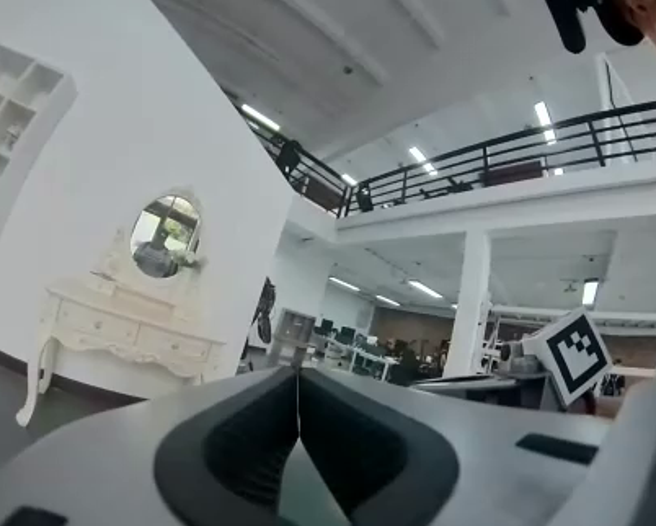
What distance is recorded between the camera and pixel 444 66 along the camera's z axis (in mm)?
3908

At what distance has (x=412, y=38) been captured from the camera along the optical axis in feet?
12.117

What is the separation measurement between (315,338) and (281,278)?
6.107ft

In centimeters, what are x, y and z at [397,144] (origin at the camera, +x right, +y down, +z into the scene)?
(182.5, -298.9, 590.0)

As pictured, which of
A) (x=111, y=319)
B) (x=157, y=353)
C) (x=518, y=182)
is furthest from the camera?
(x=518, y=182)

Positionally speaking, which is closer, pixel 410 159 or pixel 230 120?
pixel 230 120

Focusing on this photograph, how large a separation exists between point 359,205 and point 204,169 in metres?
3.379

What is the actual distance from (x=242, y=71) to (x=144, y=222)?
5570mm

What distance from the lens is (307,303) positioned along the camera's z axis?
5.357 metres

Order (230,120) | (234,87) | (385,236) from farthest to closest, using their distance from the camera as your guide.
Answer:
(234,87) > (385,236) > (230,120)

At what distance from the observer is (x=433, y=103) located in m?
4.349

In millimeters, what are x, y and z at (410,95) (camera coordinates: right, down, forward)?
(1824, -3478, 4534)

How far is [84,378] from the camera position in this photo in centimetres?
110.7

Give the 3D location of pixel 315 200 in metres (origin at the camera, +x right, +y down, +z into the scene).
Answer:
(-0.207, -1.123, 4.324)

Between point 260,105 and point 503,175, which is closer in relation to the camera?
point 503,175

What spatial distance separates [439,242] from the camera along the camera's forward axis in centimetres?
332.6

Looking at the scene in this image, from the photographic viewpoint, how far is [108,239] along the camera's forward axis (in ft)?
3.910

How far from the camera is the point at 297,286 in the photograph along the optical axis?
5.187 metres

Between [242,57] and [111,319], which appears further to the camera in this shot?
[242,57]

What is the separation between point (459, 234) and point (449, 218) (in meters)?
0.231

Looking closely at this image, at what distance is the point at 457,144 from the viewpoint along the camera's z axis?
5429 millimetres

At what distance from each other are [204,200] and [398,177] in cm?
353.5

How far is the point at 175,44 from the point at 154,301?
6.840 ft
